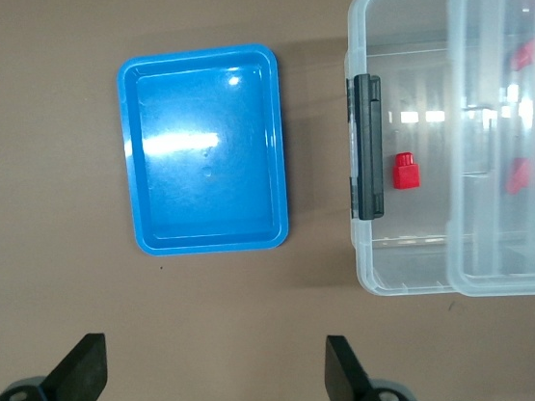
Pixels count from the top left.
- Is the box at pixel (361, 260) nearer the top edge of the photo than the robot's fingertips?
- yes
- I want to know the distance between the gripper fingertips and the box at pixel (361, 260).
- 363 millimeters
